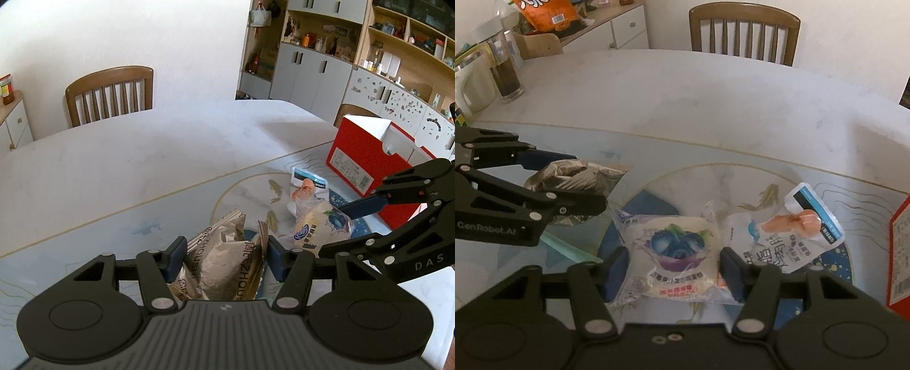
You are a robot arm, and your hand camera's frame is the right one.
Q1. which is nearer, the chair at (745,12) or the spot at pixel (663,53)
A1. The spot at pixel (663,53).

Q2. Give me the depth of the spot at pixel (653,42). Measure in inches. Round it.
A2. Around 46 inches.

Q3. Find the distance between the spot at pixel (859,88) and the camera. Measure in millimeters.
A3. Around 432 millimeters.

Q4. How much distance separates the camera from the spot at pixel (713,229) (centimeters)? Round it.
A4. Around 14 centimeters.

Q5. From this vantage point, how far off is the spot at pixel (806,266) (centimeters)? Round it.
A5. Around 21 centimeters.

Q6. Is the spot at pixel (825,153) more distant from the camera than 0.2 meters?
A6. Yes.

